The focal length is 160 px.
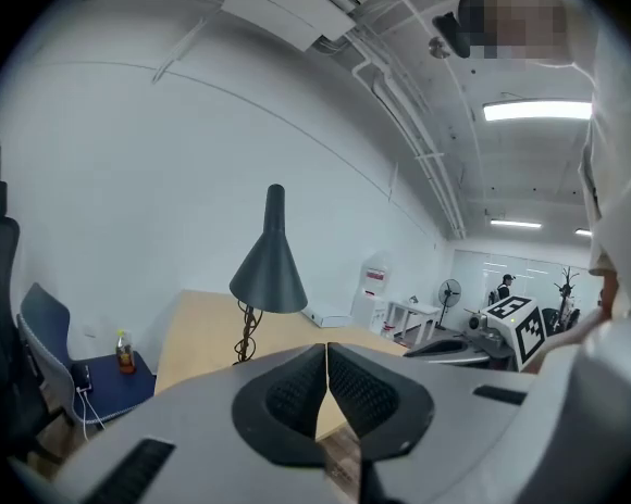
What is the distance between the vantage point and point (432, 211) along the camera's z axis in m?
3.107

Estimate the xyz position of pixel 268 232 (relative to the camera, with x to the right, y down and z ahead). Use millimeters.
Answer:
(-92, -37, 311)

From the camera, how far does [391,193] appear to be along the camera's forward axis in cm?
204.3

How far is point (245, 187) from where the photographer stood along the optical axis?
103.7 centimetres

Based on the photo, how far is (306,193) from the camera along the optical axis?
4.308ft

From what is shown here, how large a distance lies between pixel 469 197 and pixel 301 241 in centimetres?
463.2

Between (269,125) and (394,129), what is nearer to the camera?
(269,125)

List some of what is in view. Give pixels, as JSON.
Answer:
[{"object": "blue seat", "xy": [114, 379]}]

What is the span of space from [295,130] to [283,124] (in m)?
0.112

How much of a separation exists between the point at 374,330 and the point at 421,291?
2.246 meters

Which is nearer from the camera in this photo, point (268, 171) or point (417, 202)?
point (268, 171)

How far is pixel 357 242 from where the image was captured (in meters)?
1.729

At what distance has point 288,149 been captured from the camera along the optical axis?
1180 mm

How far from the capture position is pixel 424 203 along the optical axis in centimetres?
280.4

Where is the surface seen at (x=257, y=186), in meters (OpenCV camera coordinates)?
(-0.408, -0.463, 1.082)

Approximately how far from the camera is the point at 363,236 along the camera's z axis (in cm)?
178.5

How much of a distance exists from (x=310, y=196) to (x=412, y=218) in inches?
80.87
